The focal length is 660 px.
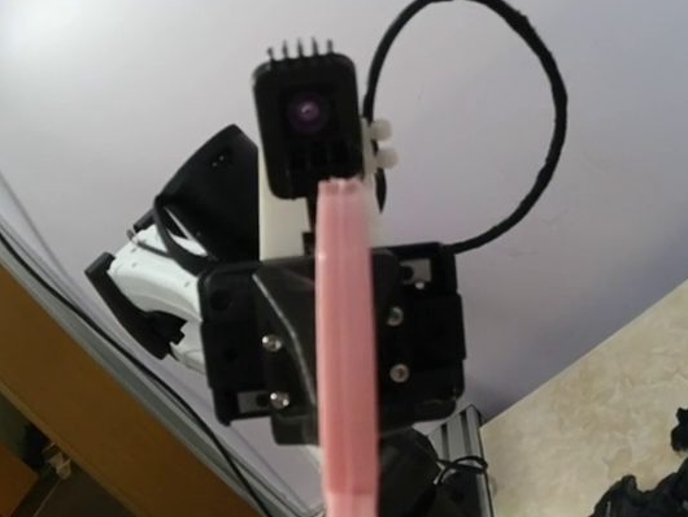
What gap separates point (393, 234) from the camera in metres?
0.738

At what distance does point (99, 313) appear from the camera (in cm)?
79.1

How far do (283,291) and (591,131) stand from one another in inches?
22.32

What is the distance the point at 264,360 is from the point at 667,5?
2.019 feet

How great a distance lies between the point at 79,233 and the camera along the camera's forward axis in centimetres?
76.3

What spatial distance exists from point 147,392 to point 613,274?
22.68 inches

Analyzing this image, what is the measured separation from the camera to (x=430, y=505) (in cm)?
57.6

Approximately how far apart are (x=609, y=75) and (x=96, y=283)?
547 mm

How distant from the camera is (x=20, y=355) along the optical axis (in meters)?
1.412

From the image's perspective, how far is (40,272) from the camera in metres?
0.772

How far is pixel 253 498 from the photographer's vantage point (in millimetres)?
797

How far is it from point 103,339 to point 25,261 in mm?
132

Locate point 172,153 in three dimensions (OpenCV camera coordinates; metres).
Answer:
(-0.191, -0.117, 0.721)

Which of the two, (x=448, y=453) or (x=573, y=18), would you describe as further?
(x=448, y=453)

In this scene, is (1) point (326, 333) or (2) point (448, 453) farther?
(2) point (448, 453)

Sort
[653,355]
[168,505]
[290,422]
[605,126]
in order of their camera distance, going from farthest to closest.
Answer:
[168,505] > [605,126] > [653,355] > [290,422]

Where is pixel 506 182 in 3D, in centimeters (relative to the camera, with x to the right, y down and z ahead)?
(17.7, -8.3, 70.8)

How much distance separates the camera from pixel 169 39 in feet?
2.213

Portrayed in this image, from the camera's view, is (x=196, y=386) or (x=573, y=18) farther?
(x=196, y=386)

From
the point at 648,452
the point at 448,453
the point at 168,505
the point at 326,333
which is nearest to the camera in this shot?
the point at 326,333

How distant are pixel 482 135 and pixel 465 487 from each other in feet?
1.217

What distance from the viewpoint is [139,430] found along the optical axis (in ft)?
4.846

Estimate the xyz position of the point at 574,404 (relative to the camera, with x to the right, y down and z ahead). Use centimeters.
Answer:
(23.7, 14.9, 64.9)
